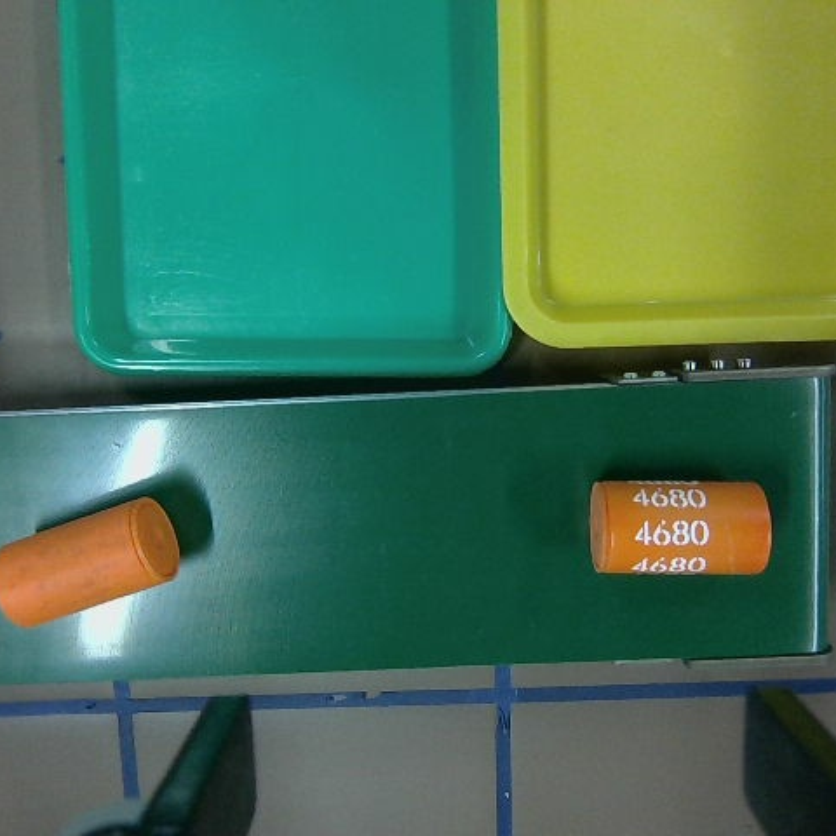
If the cylinder at (114, 552) must leave the photo by the nearest side, which way does it travel, right or left?
A) right
B) left
-> B) left
A hand reaching in from which edge of the photo is less likely to knock the cylinder at (114, 552), right or left?
A) right
B) left
-> A) right
